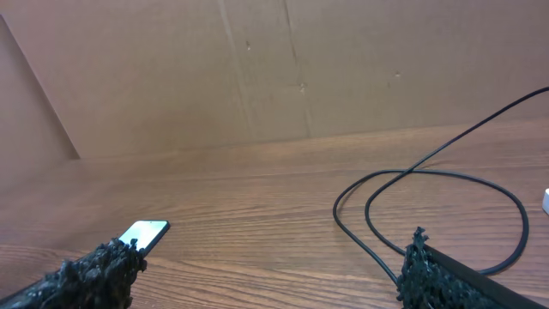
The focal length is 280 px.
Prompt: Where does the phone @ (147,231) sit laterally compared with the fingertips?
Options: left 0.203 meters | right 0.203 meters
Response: left 0.203 meters

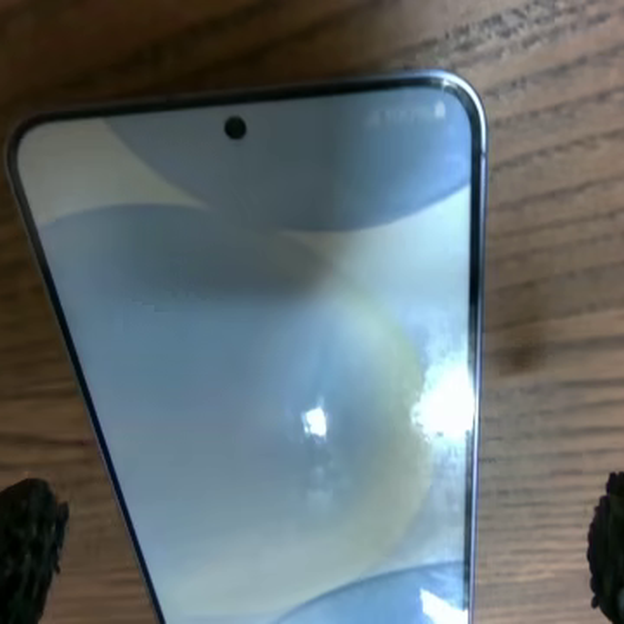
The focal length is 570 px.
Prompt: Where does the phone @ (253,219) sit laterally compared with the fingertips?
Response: Left 0.012 meters

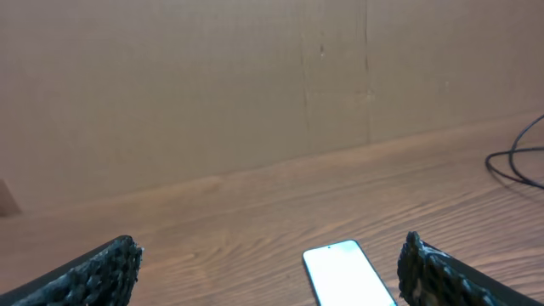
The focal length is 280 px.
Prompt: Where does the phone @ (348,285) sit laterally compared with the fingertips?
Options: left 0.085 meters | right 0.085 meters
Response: right 0.085 meters

